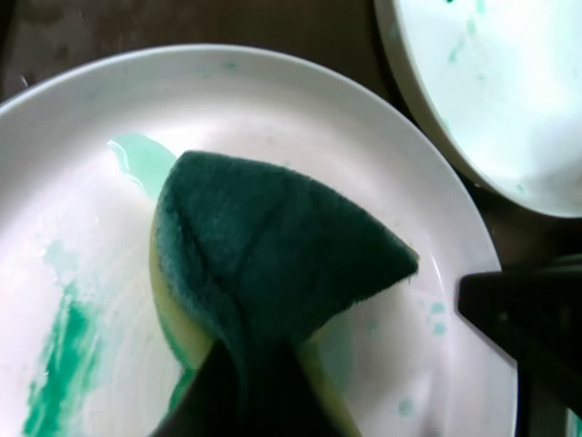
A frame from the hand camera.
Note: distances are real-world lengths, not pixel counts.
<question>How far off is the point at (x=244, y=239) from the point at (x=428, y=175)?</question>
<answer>That's roughly 2.8 inches.</answer>
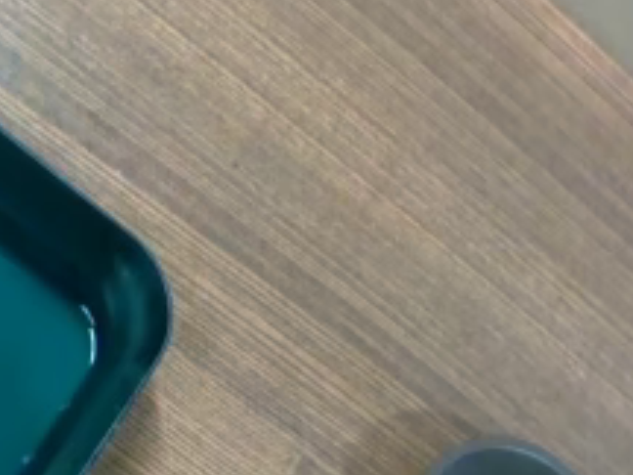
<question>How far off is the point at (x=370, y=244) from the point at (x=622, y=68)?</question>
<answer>That's roughly 7.8 inches.</answer>
